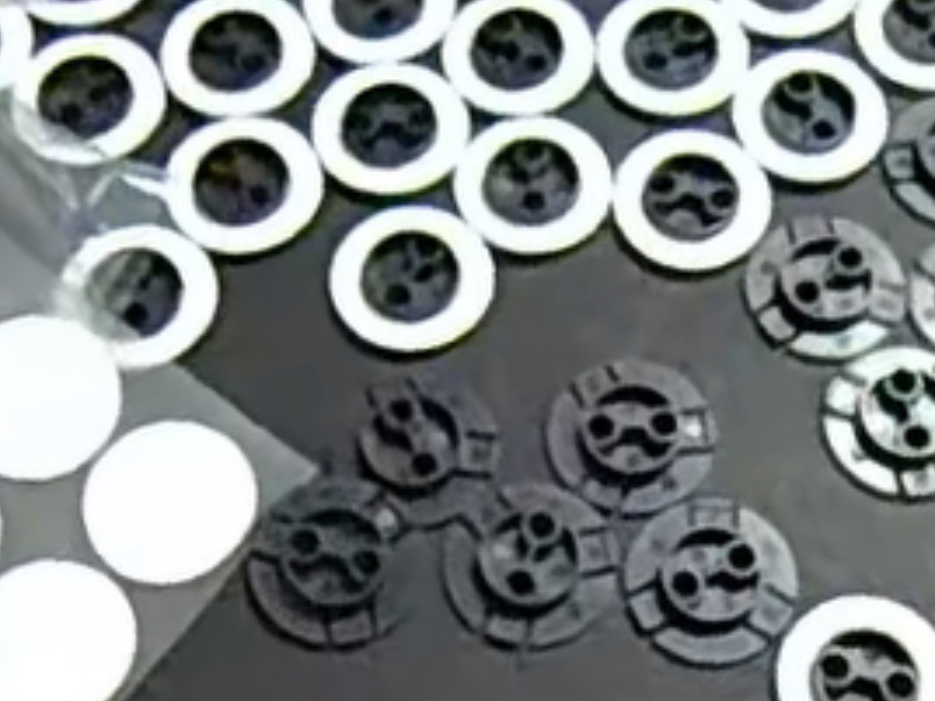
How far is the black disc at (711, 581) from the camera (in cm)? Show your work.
Edges: (622, 579), (799, 580)
Real span ≈ 2.9 cm
Span in the image = √((799 - 622)² + (580 - 579)²) = 177 px
Focal length ≈ 1960 px
Depth = focal length × real span / span in the image = 1960 × 2.9 / 177 = 32.1 cm
